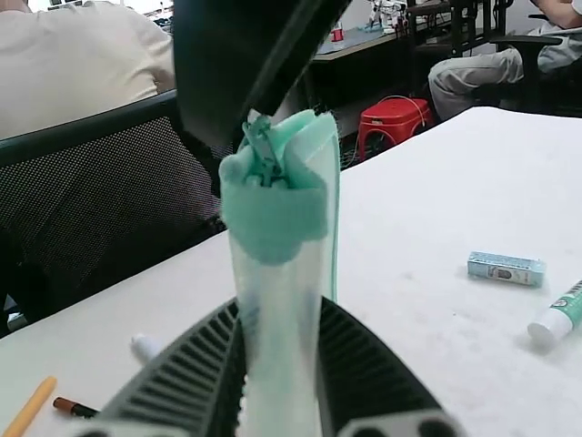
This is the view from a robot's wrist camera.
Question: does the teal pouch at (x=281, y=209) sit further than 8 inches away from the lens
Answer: No

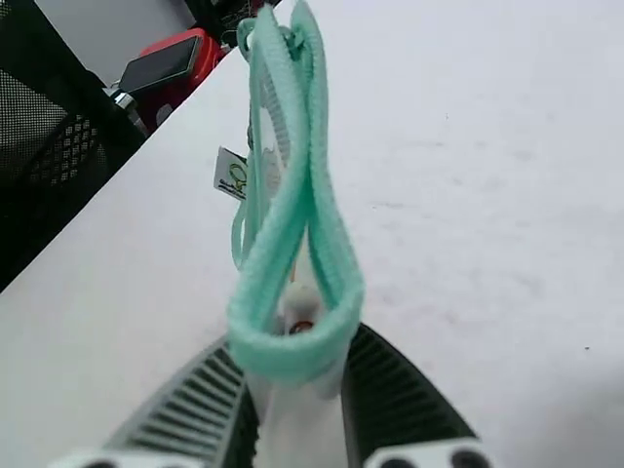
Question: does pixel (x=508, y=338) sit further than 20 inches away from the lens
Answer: No

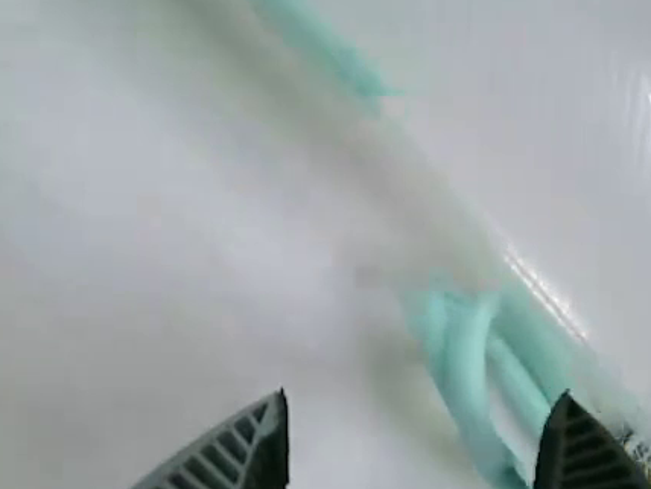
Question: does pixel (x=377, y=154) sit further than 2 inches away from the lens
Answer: Yes

